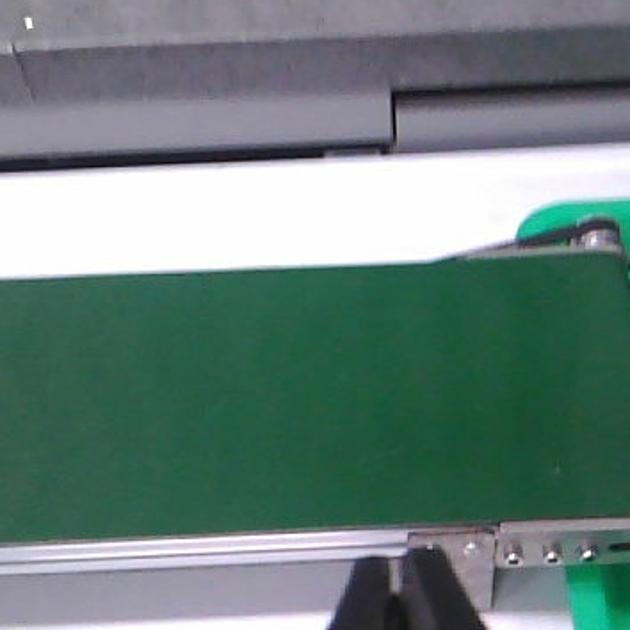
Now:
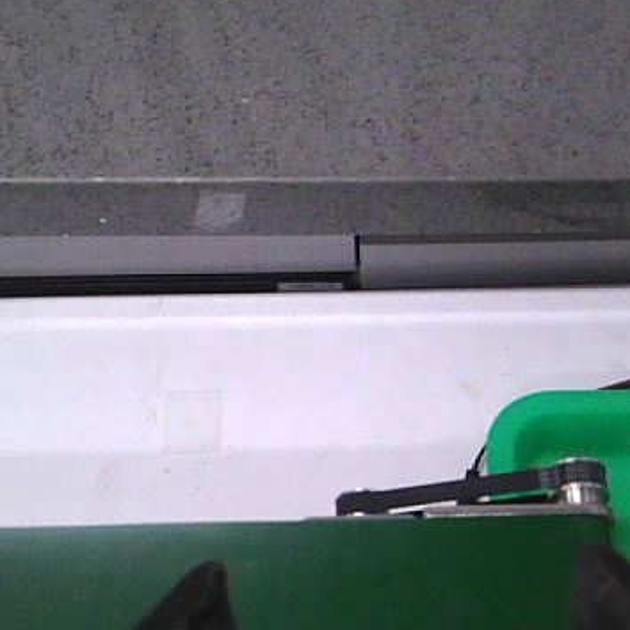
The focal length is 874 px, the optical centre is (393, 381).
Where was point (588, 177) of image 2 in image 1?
[591, 20]
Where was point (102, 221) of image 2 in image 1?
[177, 82]
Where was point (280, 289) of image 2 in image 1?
[326, 155]
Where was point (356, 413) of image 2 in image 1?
[398, 243]
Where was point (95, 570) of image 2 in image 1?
[189, 307]
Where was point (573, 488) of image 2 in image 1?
[593, 235]
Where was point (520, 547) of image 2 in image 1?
[546, 281]
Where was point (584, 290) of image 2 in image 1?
[594, 149]
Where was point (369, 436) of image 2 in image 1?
[410, 258]
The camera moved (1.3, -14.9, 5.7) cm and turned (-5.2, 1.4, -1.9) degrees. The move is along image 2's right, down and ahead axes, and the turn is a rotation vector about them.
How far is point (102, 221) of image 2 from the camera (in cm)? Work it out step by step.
Match in image 1: (177, 82)
Lens distortion: small
With the camera's turn undone = (177, 82) rotated by (5.2, -1.4, 1.9) degrees = (158, -20)
Shift in y = -20 − 221 = -241 px
Pixels from centre = -20 − 381 = -401 px
Depth = (focal length × move down − pixels from centre × move ahead) ÷ shift = (874 × (-14.9) − (-401) × 5.7) ÷ (-241) = (-13022.6 − (-2285.7)) ÷ (-241) = -10736.9 ÷ (-241) = 44.6 cm
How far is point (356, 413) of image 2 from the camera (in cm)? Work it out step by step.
Match in image 1: (398, 243)
Lens distortion: small
With the camera's turn undone = (398, 243) rotated by (5.2, -1.4, 1.9) degrees = (383, 160)
Shift in y = 160 − 413 = -253 px
Pixels from centre = 160 − 381 = -221 px
Depth = (focal length × move down − pixels from centre × move ahead) ÷ shift = (874 × (-14.9) − (-221) × 5.7) ÷ (-253) = (-13022.6 − (-1259.7)) ÷ (-253) = -11762.9 ÷ (-253) = 46.5 cm
